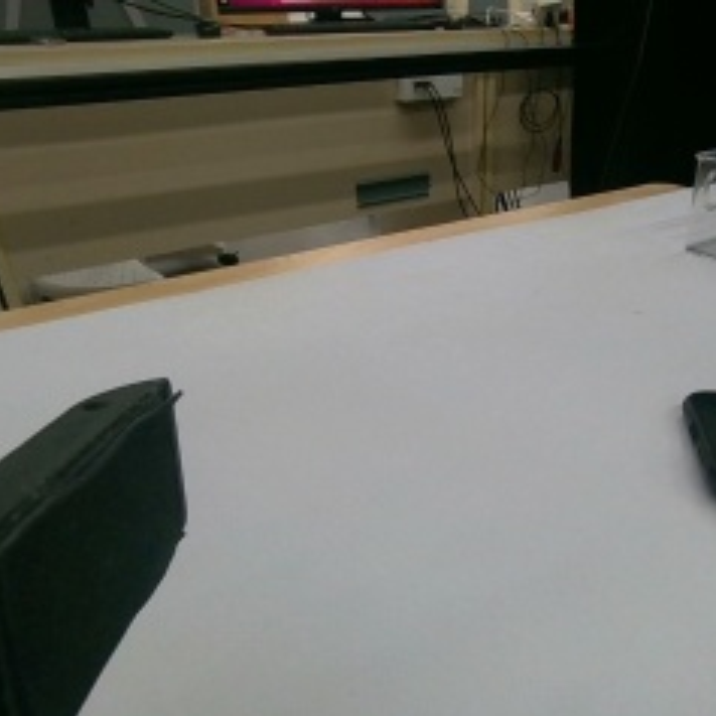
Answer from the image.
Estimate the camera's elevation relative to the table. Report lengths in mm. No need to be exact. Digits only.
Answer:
169
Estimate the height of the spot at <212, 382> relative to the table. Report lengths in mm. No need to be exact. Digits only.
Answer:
0
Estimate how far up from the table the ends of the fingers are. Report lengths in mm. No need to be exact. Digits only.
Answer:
109
